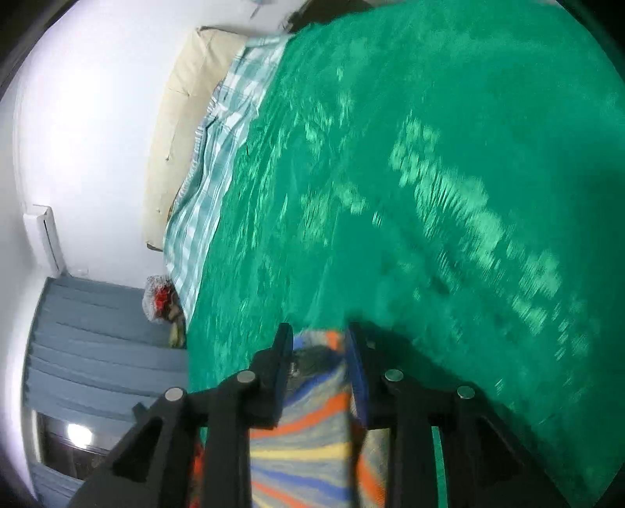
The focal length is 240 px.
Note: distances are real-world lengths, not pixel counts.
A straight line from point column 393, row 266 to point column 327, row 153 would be 12.1 centimetres long.
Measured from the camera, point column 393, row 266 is 10.7 centimetres away.
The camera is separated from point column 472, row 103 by 6.6 centimetres.
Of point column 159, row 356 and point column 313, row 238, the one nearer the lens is point column 313, row 238.
